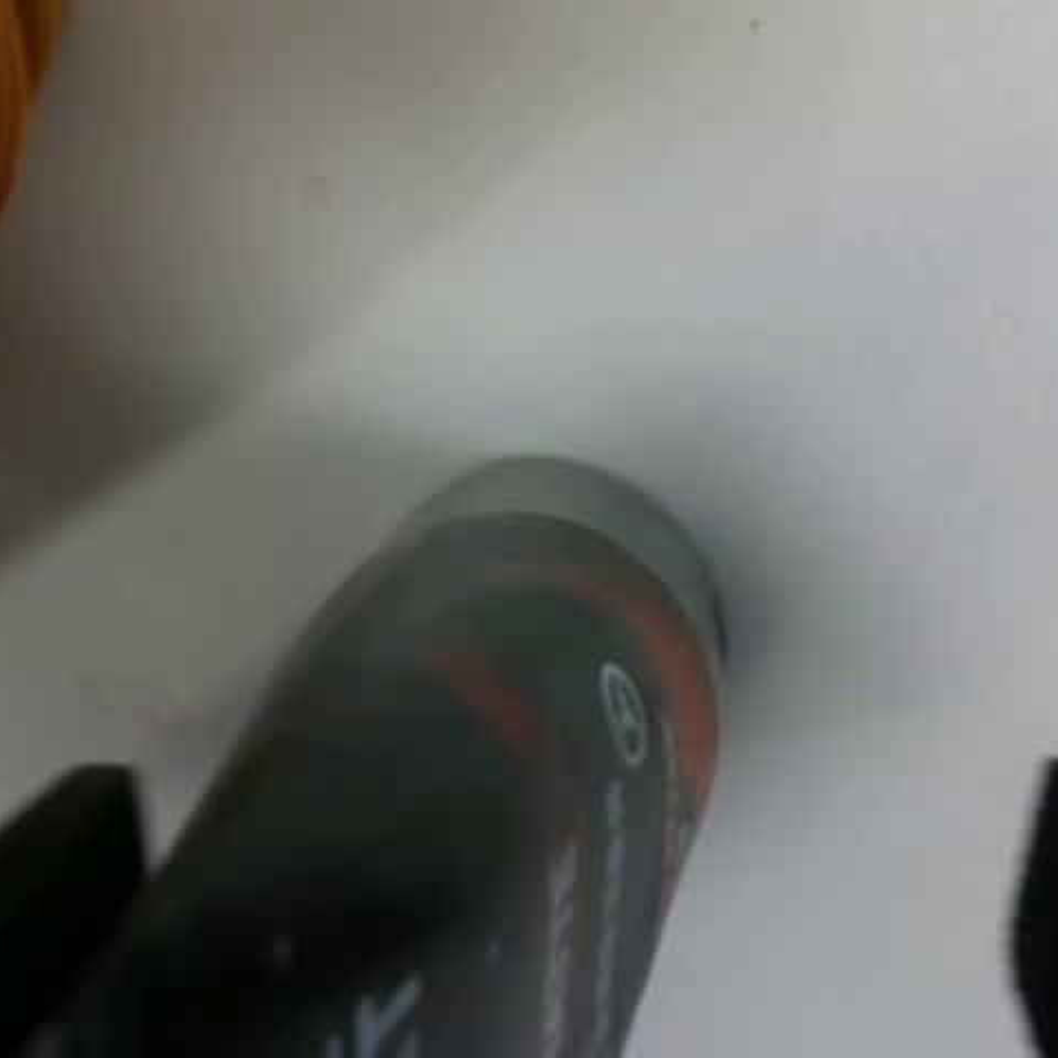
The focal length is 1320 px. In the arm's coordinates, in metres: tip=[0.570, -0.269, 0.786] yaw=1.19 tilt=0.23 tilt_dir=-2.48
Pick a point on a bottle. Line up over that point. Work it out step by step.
Bottle: pixel (488, 730)
Going straight down, the gripper lands at: (603, 879)
Error right in the picture ~ -0.003 m
Error up in the picture ~ 0.025 m
Picture right, in the arm's axes = (cos(yaw), sin(yaw)) = (cos(1.19), sin(1.19)) = (0.372, 0.928)
Picture up, in the arm's axes = (-sin(yaw), cos(yaw)) = (-0.928, 0.372)
Move = error right * picture right + error up * picture up = -0.003 * (0.372, 0.928) + 0.025 * (-0.928, 0.372) = (-0.024, 0.007) m
New position = tip + move = (0.570, -0.269) + (-0.024, 0.007) = (0.546, -0.262) m
Distance to move = sqrt((-0.024)**2 + 0.007**2) = 0.025 m
Already lined up (within 0.02 m)? 0.025 >= 0.02, so no
